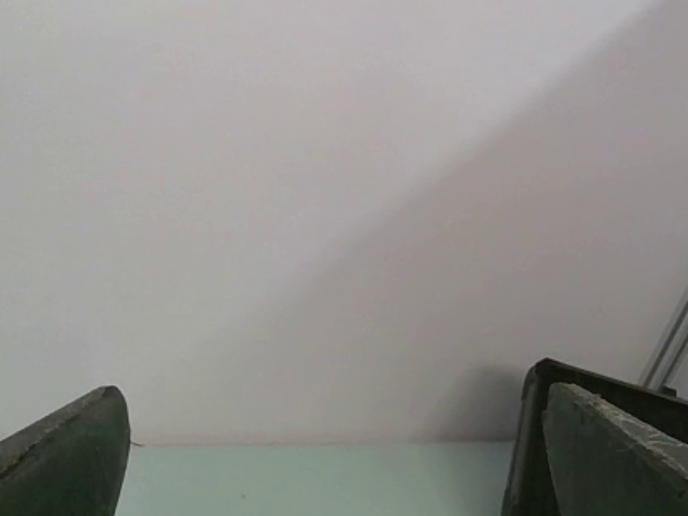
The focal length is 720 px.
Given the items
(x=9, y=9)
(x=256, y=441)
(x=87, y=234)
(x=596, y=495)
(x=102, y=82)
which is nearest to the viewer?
(x=596, y=495)

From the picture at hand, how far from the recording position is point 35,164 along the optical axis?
0.624m

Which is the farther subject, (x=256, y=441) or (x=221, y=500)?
(x=256, y=441)

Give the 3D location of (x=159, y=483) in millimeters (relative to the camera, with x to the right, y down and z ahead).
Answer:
(-192, 235, 729)

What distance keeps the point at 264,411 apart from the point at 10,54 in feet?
1.492

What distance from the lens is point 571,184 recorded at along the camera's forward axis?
0.844m

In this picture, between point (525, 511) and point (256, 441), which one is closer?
point (525, 511)

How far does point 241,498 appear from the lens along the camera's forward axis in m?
0.745

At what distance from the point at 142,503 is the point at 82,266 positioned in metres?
0.241

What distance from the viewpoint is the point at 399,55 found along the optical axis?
69.8 cm

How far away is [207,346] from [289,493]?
0.186 m

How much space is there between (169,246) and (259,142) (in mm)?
133

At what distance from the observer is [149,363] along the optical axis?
29.44 inches

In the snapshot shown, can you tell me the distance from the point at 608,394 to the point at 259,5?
56.0 centimetres

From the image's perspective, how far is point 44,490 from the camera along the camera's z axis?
10.3cm

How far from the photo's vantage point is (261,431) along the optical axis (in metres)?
0.840

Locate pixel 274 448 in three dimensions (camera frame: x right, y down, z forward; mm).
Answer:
(-82, 227, 837)

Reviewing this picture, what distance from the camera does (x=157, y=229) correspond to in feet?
2.256

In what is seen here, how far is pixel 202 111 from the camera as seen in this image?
655 mm

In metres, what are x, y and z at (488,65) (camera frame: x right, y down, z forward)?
(0.145, -0.191, 0.737)

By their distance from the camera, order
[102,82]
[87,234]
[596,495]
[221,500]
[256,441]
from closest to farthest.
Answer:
1. [596,495]
2. [102,82]
3. [87,234]
4. [221,500]
5. [256,441]

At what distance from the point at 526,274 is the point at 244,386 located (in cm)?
36.7
